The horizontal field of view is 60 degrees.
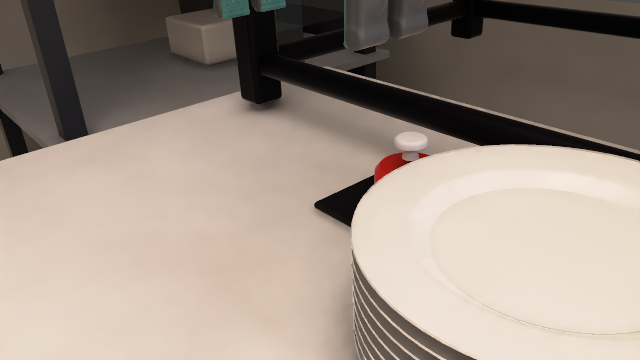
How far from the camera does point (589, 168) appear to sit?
42.5cm

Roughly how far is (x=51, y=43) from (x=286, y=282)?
696 millimetres

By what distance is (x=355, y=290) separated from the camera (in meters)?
0.358

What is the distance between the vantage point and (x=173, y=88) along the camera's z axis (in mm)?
1245

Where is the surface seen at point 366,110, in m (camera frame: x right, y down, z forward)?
(0.069, -0.103, 0.825)

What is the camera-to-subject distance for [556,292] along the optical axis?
316 mm

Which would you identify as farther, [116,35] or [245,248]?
[116,35]

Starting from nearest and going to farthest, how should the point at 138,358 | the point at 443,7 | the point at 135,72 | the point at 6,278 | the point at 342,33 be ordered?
the point at 138,358 < the point at 6,278 < the point at 342,33 < the point at 443,7 < the point at 135,72

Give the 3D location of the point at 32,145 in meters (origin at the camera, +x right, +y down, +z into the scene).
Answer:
(-0.902, -0.108, 1.744)

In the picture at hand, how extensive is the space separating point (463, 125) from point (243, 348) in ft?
1.016

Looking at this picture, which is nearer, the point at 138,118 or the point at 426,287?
the point at 426,287

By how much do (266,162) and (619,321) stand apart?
45.9 centimetres

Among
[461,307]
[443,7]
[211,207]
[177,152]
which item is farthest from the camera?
[443,7]

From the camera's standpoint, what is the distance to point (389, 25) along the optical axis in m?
0.289

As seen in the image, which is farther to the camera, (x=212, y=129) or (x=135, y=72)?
(x=135, y=72)

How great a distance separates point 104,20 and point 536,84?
131.2 cm

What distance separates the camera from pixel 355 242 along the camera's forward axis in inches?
13.71

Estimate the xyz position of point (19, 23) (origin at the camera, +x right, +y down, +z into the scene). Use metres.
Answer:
(-0.871, -0.454, 1.613)

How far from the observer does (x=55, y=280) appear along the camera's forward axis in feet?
1.602

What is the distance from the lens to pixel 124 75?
136.0 centimetres

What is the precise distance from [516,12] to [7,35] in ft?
4.565

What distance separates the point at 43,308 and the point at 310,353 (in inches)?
8.98

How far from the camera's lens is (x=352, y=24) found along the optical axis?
26.8 cm
